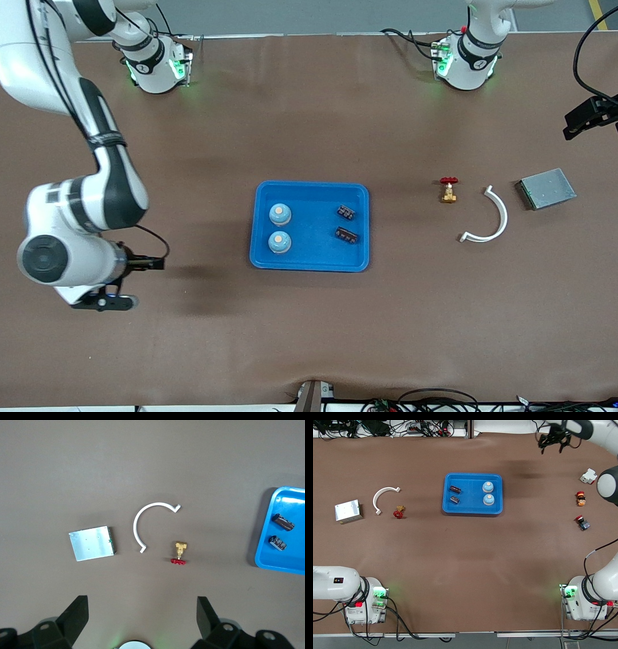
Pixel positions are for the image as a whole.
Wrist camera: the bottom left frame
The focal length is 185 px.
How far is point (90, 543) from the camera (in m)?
0.598
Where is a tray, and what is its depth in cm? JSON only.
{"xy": [286, 529], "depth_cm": 57.7}
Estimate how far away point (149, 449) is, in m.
0.566
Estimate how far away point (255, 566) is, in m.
0.630
